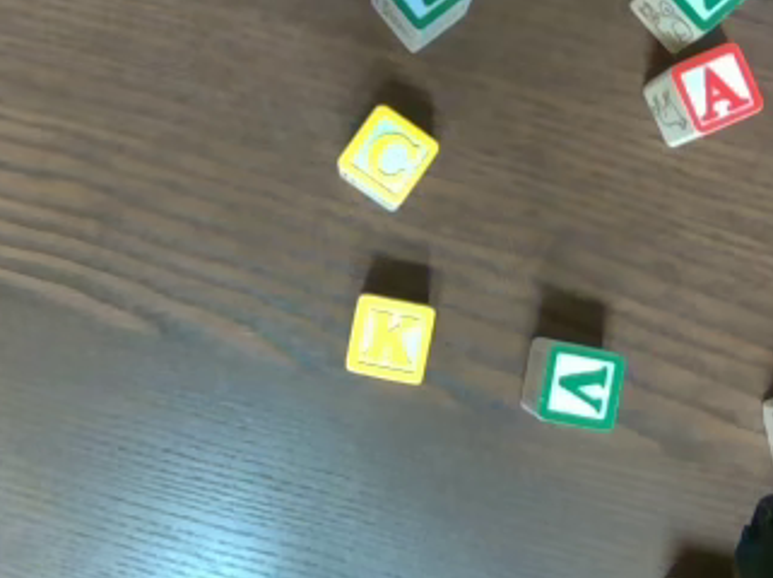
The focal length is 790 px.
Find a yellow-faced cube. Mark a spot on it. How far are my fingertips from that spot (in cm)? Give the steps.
Where the fingertips would meet: at (346, 542), depth ≈ 9.5 cm
Yellow-faced cube: at (393, 323), depth ≈ 30.2 cm
Ahead = object depth - fingertip depth = 30.2 - 9.5 = 20.7 cm
Right of the fingertips ≈ 1.6 cm
Down from the fingertips ≈ -1.1 cm
Straight-line distance = √(ahead² + right² + down²) = √(20.7² + 1.6² + (-1.1)²) = 20.8 cm
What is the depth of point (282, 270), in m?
0.333
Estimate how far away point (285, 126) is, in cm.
33.4
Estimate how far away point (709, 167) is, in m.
0.334
